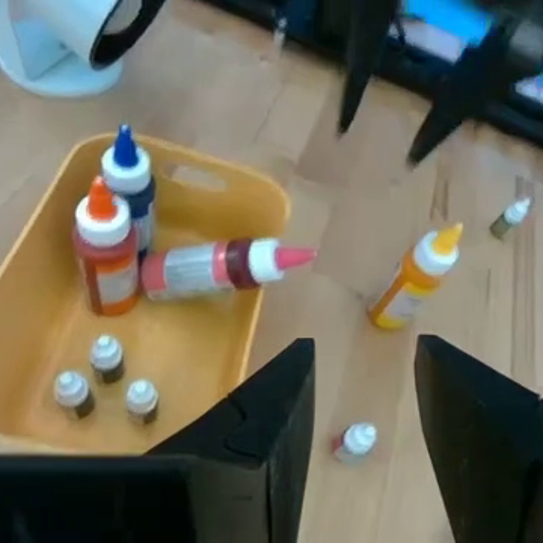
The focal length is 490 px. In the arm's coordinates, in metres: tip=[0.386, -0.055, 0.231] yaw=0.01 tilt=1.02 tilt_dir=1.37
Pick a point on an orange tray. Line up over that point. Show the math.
Orange tray: pixel (0, 326)
Where the gripper would land: (218, 530)
Error right in the picture ≈ -0.133 m
Error up in the picture ≈ 0.081 m
Picture right, in the arm's axes = (cos(yaw), sin(yaw)) = (cos(0.01), sin(0.01)) = (1.000, 0.010)
Picture up, in the arm's axes = (-sin(yaw), cos(yaw)) = (-0.010, 1.000)
Move = error right × picture right + error up × picture up = -0.133 × (1.000, 0.010) + 0.081 × (-0.010, 1.000) = (-0.134, 0.080) m
Goal = tip + move = (0.386, -0.055) + (-0.134, 0.080) = (0.252, 0.025) m
Length of the move = √((-0.134)² + 0.080²) = 0.156 m
Already lined up (within 0.02 m)? 0.156 ≥ 0.02, so no
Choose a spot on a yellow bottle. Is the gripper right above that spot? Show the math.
Yellow bottle: pixel (415, 279)
Where the gripper would land: (218, 530)
Error right in the picture ≈ 0.109 m
Error up in the picture ≈ 0.153 m
Picture right, in the arm's axes = (cos(yaw), sin(yaw)) = (cos(0.01), sin(0.01)) = (1.000, 0.010)
Picture up, in the arm's axes = (-sin(yaw), cos(yaw)) = (-0.010, 1.000)
Move = error right × picture right + error up × picture up = 0.109 × (1.000, 0.010) + 0.153 × (-0.010, 1.000) = (0.107, 0.154) m
Goal = tip + move = (0.386, -0.055) + (0.107, 0.154) = (0.493, 0.099) m
Length of the move = √(0.107² + 0.154²) = 0.188 m
Lined up (within 0.02 m)? 0.188 ≥ 0.02, so no
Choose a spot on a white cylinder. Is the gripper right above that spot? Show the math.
White cylinder: pixel (61, 35)
Where the gripper would land: (218, 530)
Error right in the picture ≈ -0.172 m
Error up in the picture ≈ 0.322 m
Picture right, in the arm's axes = (cos(yaw), sin(yaw)) = (cos(0.01), sin(0.01)) = (1.000, 0.010)
Picture up, in the arm's axes = (-sin(yaw), cos(yaw)) = (-0.010, 1.000)
Move = error right × picture right + error up × picture up = -0.172 × (1.000, 0.010) + 0.322 × (-0.010, 1.000) = (-0.175, 0.320) m
Goal = tip + move = (0.386, -0.055) + (-0.175, 0.320) = (0.211, 0.265) m
Length of the move = √((-0.175)² + 0.320²) = 0.365 m
Lined up (within 0.02 m)? 0.365 ≥ 0.02, so no
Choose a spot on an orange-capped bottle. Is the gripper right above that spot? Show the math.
Orange-capped bottle: pixel (104, 252)
Where the gripper would land: (218, 530)
Error right in the picture ≈ -0.091 m
Error up in the picture ≈ 0.125 m
Picture right, in the arm's axes = (cos(yaw), sin(yaw)) = (cos(0.01), sin(0.01)) = (1.000, 0.010)
Picture up, in the arm's axes = (-sin(yaw), cos(yaw)) = (-0.010, 1.000)
Move = error right × picture right + error up × picture up = -0.091 × (1.000, 0.010) + 0.125 × (-0.010, 1.000) = (-0.092, 0.124) m
Goal = tip + move = (0.386, -0.055) + (-0.092, 0.124) = (0.294, 0.069) m
Length of the move = √((-0.092)² + 0.124²) = 0.154 m
Lined up (within 0.02 m)? 0.154 ≥ 0.02, so no
